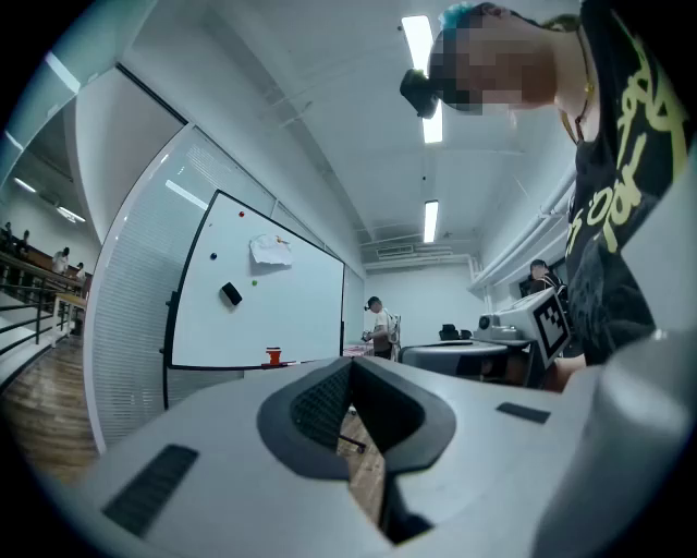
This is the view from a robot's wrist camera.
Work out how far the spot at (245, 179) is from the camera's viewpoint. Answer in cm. 137 centimeters
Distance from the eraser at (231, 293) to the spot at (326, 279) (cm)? 75 centimeters
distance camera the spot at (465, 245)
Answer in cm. 422 centimeters
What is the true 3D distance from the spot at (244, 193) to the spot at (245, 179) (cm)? 17 centimeters
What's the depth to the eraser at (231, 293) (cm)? 67 centimeters
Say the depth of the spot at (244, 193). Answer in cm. 136 centimeters
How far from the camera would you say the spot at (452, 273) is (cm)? 424 centimeters
